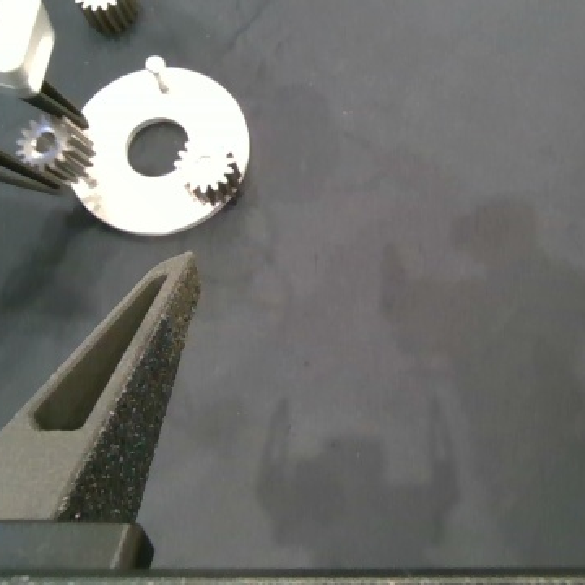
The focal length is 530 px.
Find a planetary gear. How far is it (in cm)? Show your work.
Pixel: (205, 163)
Edge pixels: (175, 163), (240, 184)
Apparent size = sqrt((240 - 175)^2 + (184 - 163)^2) = 68 px
Actual size ≈ 5.1 cm
Distance from the camera = focal length * actual size / apparent size = 530 * 5.1 / 68 = 39.8 cm
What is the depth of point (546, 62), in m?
0.423
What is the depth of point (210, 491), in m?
0.349
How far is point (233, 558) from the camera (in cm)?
33.9
